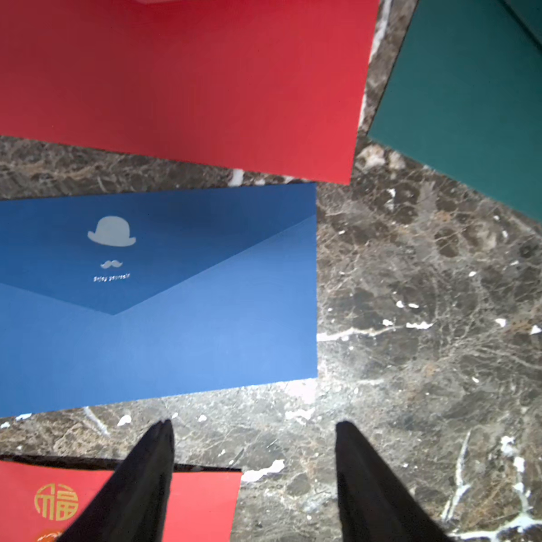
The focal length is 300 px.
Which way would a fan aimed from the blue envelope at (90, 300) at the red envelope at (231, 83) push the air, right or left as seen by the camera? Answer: right
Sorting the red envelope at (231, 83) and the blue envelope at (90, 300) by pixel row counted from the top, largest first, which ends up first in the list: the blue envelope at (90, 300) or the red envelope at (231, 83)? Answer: the blue envelope
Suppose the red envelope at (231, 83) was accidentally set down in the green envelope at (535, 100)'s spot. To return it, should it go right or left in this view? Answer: left
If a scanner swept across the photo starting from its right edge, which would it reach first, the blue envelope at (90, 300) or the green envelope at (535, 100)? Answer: the green envelope
